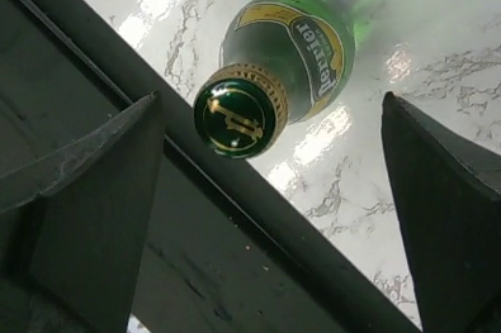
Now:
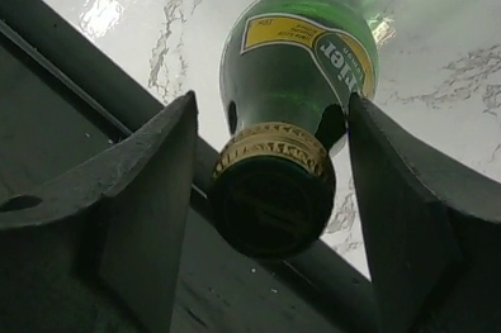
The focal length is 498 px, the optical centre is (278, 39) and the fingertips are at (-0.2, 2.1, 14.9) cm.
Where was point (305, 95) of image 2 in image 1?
[276, 55]
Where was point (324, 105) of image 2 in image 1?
[293, 67]
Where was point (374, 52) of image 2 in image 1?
[349, 41]
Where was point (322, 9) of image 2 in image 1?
[306, 2]
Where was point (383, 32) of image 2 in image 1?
[369, 34]
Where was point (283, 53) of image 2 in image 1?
[266, 29]
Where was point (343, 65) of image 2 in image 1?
[313, 40]
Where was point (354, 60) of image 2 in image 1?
[325, 39]
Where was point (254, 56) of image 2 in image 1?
[244, 30]
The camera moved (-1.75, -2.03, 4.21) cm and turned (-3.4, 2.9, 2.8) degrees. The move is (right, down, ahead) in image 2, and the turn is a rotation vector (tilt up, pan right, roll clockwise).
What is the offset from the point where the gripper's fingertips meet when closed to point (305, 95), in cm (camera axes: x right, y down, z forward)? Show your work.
In image 1: (276, 55)
Lens distortion: small
With the camera's turn undone = (276, 55) rotated by (3.4, -2.9, -2.8) degrees = (251, 26)
Disparity in y = 26 - 95 = -69 px
Pixels from centre = 26 - 39 = -13 px
Depth = (focal length × move down - pixels from centre × move ahead) / disparity = (498 × (-2.03) - (-13) × 4.21) / (-69) = (-1010.94 - (-54.73)) / (-69) = -956.21 / (-69) = 13.9 cm
Right of the camera = (x - centre x) × depth / focal length = (305 - 278) × 13.9 / 498 = 0.8 cm
Down from the camera = (y - centre y) × depth / focal length = (95 - 39) × 13.9 / 498 = 1.6 cm
Offset = (right, down, depth) - fingertips = (0.8, 1.6, 13.9) - (-0.2, 2.1, 14.9) = (1.0, -0.5, -1.0) cm
Would closing now pinch that exact spot? maybe
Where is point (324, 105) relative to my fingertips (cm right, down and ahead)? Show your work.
In image 1: (293, 67)
Lens distortion: small
With the camera's turn undone = (293, 67) rotated by (3.4, -2.9, -2.8) degrees = (268, 37)
Disparity in y = 37 - 105 = -68 px
Pixels from centre = 37 - 39 = -2 px
Depth = (focal length × move down - pixels from centre × move ahead) / disparity = (498 × (-2.03) - (-2) × 4.21) / (-68) = (-1010.94 - (-8.42)) / (-68) = -1002.52 / (-68) = 14.7 cm
Right of the camera = (x - centre x) × depth / focal length = (324 - 278) × 14.7 / 498 = 1.4 cm
Down from the camera = (y - centre y) × depth / focal length = (105 - 39) × 14.7 / 498 = 1.9 cm
Offset = (right, down, depth) - fingertips = (1.4, 1.9, 14.7) - (-0.2, 2.1, 14.9) = (1.6, -0.2, -0.2) cm
Would closing now pinch that exact spot? yes
